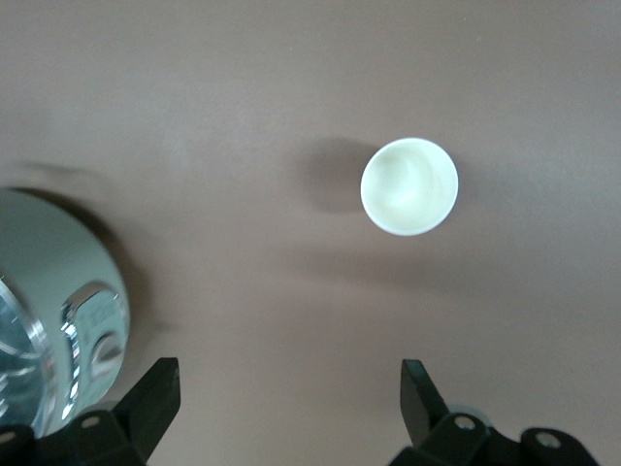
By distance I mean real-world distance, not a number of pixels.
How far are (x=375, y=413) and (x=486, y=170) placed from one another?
297 mm

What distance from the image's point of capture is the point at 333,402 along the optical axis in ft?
1.426

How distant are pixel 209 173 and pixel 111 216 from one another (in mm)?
115

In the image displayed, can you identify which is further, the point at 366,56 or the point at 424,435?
the point at 366,56

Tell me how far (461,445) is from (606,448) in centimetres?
50.3

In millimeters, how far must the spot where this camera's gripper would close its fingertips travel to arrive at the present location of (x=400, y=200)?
213

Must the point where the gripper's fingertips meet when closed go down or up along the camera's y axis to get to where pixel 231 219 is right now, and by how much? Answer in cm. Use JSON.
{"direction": "up", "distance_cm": 8.0}

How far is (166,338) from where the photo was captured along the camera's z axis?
1.379ft

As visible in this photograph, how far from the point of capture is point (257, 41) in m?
0.353

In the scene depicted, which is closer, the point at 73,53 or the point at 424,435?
the point at 424,435

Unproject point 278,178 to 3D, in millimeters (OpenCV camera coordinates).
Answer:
(-35, -60, 380)

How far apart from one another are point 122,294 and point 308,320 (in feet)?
0.625

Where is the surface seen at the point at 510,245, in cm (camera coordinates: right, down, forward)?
(20.7, 0.8, 39.3)

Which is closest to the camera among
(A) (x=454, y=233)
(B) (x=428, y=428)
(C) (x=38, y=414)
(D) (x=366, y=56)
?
(B) (x=428, y=428)

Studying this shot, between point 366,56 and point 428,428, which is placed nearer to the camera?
point 428,428

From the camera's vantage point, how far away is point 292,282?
0.404 meters

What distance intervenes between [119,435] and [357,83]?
34.1 cm

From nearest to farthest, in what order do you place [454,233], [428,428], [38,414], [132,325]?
[428,428]
[38,414]
[454,233]
[132,325]

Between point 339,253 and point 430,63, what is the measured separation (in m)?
0.205

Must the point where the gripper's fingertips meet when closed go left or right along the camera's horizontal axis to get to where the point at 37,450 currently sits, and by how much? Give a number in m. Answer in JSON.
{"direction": "left", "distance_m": 0.065}

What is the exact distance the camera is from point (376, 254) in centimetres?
39.7

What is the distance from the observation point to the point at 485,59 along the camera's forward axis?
35.4cm

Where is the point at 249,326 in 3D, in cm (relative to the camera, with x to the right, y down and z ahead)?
(-7.0, 9.9, 41.6)

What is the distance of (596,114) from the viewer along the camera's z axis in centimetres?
36.3

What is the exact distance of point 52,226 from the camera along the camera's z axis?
334mm

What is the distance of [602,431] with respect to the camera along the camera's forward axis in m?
0.439

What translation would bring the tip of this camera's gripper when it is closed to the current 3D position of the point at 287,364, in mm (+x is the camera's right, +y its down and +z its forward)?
(-19, 82, 261)
